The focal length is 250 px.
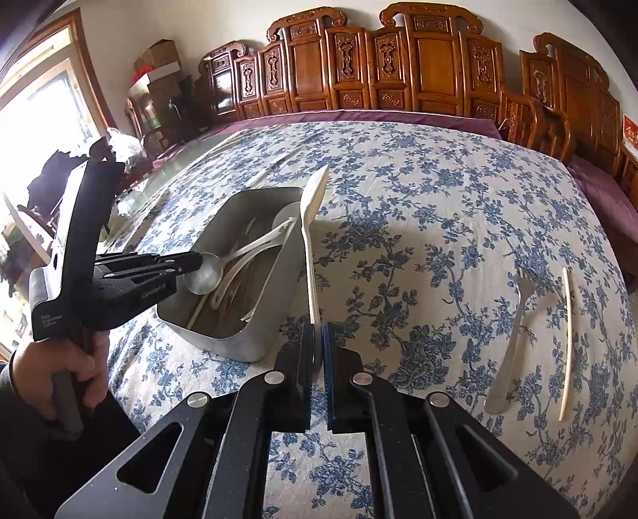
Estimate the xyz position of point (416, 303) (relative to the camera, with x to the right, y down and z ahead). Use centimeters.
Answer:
(9.5, 3.3, 22.4)

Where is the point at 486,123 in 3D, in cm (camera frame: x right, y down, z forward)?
(75.9, -65.7, 76.4)

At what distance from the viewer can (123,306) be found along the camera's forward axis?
0.377 ft

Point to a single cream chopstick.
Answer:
[569,343]

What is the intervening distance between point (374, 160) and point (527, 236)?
29.9 centimetres

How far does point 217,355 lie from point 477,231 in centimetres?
34.0

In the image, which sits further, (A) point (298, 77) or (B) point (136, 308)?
(A) point (298, 77)

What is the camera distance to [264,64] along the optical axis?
1.125 metres

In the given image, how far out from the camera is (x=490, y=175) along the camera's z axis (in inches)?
13.46

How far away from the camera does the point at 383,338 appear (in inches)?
8.22

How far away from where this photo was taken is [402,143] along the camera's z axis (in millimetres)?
460

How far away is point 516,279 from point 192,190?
24.73 inches

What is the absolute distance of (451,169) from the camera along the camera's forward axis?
36.7 cm

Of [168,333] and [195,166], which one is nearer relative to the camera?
[168,333]

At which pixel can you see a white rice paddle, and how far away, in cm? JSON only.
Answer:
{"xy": [306, 220], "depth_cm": 17.7}

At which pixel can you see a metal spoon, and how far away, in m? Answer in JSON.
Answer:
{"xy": [205, 275], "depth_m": 0.239}

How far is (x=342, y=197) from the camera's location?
0.357 metres

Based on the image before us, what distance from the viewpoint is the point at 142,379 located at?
21.6 centimetres

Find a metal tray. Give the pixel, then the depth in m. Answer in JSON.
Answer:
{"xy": [275, 288], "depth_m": 0.219}

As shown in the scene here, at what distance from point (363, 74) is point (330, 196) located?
1097mm

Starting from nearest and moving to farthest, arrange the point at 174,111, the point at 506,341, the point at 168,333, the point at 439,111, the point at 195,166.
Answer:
the point at 506,341 < the point at 168,333 < the point at 195,166 < the point at 439,111 < the point at 174,111

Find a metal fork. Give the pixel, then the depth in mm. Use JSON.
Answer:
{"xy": [512, 339], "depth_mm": 173}
